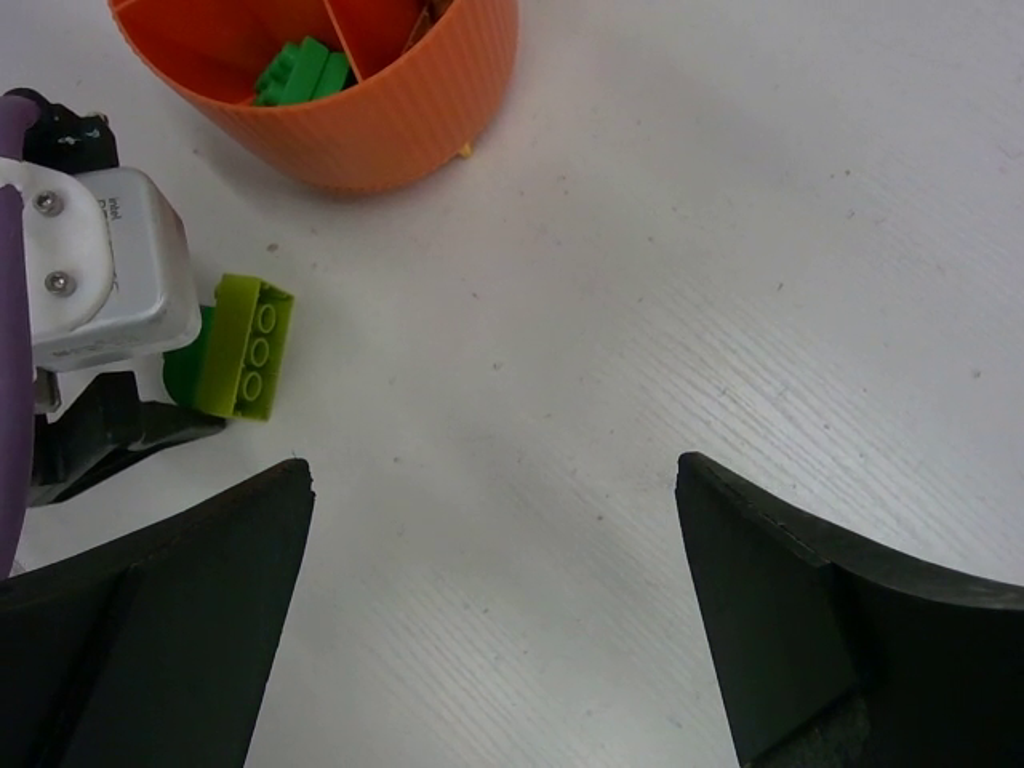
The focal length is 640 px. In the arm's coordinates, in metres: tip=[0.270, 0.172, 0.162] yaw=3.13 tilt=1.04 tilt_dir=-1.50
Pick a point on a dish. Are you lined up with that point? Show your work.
Dish: at (400, 112)
Where the gripper would land if lowered vertically: (546, 479)
Error right in the picture ≈ -0.043 m
Error up in the picture ≈ 0.131 m
Picture right, in the arm's axes = (cos(yaw), sin(yaw)) = (cos(3.13), sin(3.13)) = (-1.000, 0.012)
Picture up, in the arm's axes = (-sin(yaw), cos(yaw)) = (-0.012, -1.000)
Move = error right × picture right + error up × picture up = -0.043 × (-1.000, 0.012) + 0.131 × (-0.012, -1.000) = (0.041, -0.132) m
New position = tip + move = (0.270, 0.172) + (0.041, -0.132) = (0.311, 0.040) m
Length of the move = √(0.041² + (-0.132)²) = 0.138 m
Lined up (within 0.02 m)? 0.138 ≥ 0.02, so no
